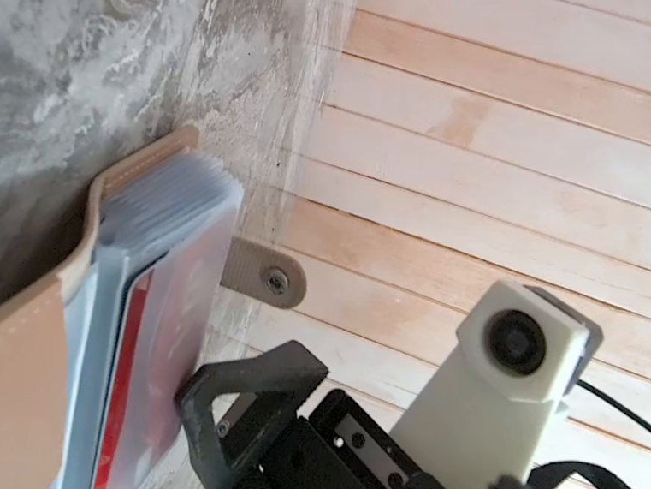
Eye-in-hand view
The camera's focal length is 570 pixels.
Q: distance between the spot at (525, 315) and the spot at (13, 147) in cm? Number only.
17.8
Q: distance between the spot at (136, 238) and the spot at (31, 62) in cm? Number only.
4.5
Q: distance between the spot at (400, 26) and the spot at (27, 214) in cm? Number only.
70.1
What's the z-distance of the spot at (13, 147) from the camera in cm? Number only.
9.7
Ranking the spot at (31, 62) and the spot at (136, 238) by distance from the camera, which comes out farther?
spot at (136, 238)
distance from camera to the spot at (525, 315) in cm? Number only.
21.8
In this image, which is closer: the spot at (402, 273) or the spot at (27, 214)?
spot at (27, 214)
